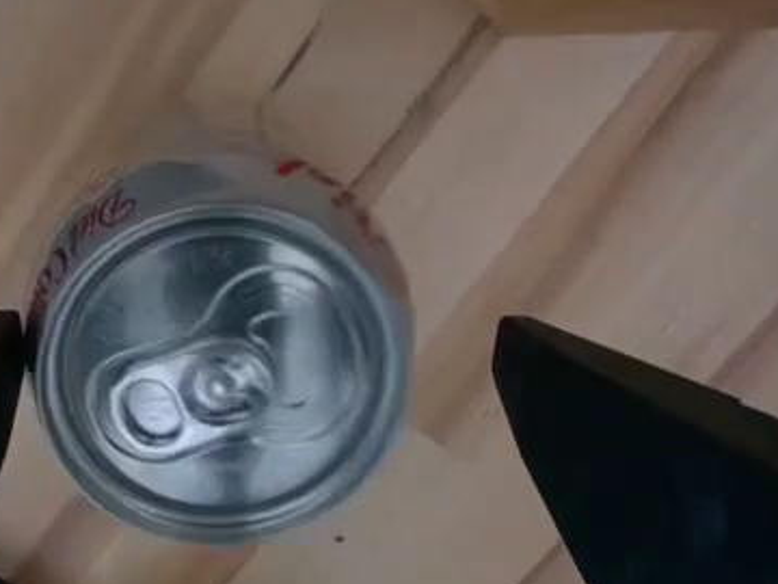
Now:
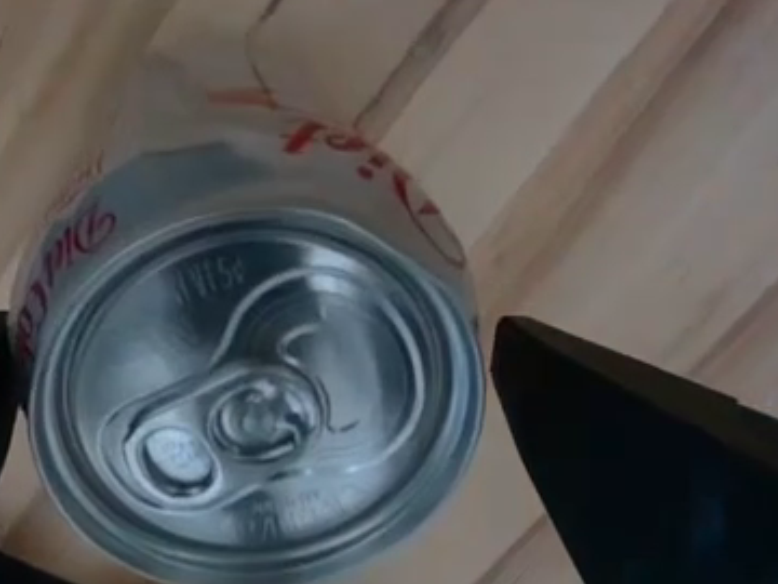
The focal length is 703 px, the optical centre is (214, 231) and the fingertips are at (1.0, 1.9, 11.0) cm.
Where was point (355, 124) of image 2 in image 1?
[353, 183]
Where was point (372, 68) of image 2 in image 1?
[370, 135]
